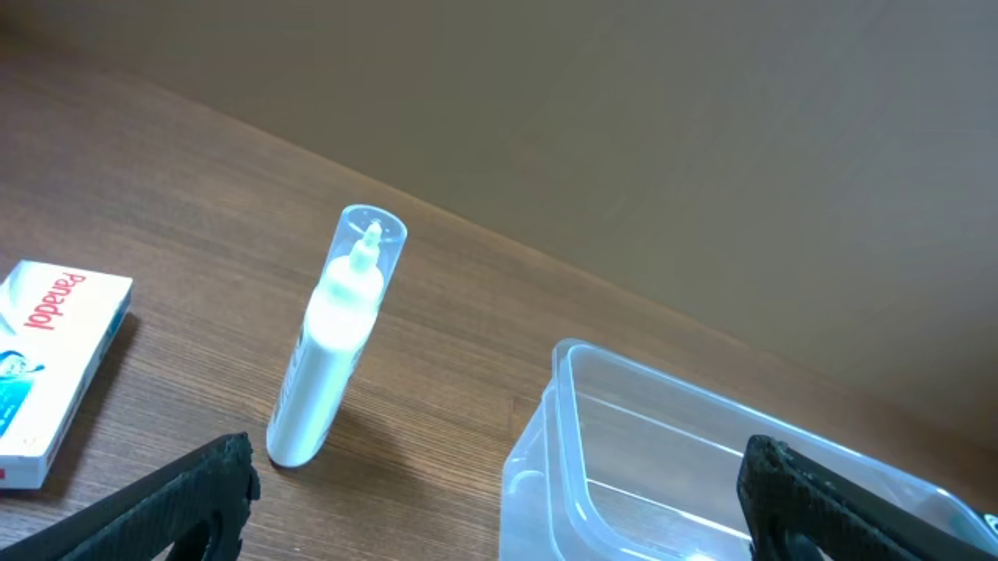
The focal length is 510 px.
### What is the camera-relative position of the bottle, in cm, with the axes x right, y down, z forward?
(-5.8, -1.8, 22.2)

